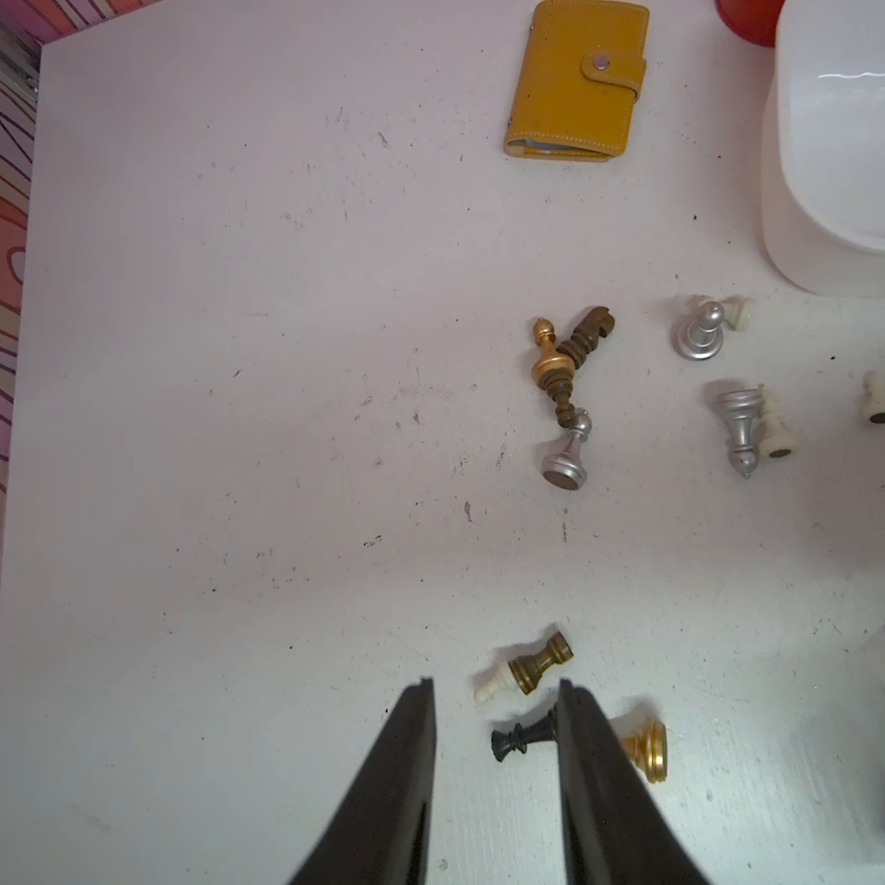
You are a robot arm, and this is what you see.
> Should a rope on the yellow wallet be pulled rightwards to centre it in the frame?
no
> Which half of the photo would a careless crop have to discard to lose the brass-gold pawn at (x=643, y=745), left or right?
right
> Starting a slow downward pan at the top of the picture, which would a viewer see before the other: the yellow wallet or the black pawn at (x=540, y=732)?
the yellow wallet
